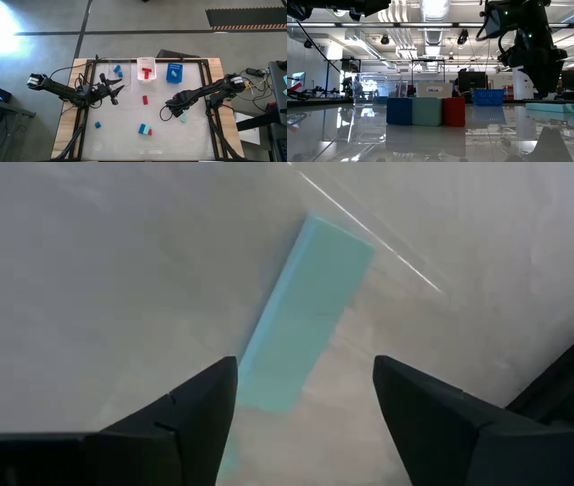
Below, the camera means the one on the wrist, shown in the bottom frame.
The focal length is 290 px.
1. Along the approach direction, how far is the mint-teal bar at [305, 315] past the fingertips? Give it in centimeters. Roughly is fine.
around 4 centimeters
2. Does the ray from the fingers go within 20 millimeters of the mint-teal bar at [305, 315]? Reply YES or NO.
YES
